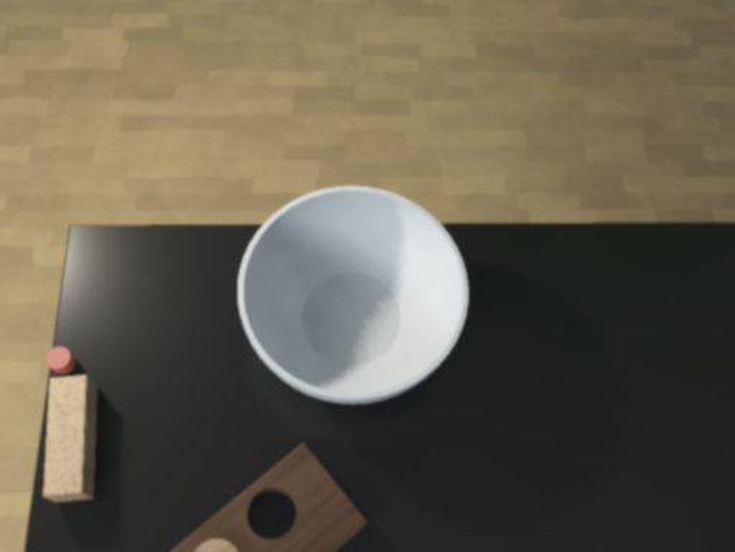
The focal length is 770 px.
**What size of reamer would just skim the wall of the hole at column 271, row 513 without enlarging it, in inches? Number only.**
1.3

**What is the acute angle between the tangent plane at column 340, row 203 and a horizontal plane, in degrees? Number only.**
79

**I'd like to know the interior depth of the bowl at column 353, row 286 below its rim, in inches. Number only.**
2.4

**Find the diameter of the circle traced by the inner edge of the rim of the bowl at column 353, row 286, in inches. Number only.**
6.0

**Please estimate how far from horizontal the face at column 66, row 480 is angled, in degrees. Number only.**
0

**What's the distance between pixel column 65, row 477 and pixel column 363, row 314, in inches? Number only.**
9.4

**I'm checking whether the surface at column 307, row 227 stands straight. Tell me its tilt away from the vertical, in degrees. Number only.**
28

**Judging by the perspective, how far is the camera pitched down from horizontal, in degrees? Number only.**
66

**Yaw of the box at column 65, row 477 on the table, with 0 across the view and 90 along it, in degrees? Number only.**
84

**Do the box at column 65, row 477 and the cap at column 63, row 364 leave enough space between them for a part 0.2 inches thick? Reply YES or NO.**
YES.

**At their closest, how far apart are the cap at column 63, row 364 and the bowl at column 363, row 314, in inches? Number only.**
5.3

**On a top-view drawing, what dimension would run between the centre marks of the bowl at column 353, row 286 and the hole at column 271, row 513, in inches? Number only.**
6.1

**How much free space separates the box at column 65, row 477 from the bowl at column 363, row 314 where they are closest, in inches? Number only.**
4.6

